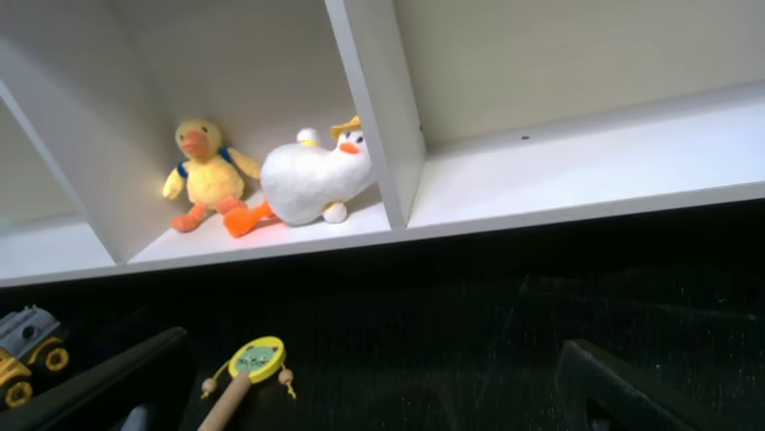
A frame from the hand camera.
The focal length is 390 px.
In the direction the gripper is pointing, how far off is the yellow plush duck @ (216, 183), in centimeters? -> 27.1
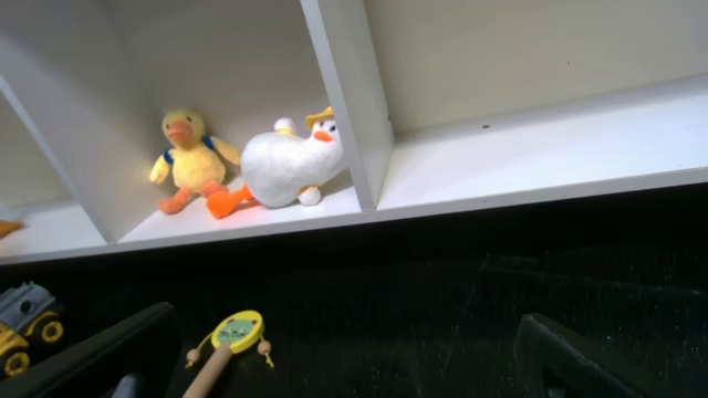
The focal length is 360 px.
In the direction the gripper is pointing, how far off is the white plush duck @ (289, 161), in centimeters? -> 20.5
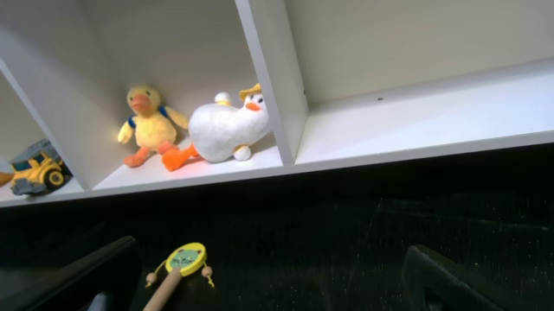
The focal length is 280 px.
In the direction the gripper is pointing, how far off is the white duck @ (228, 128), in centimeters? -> 20.4
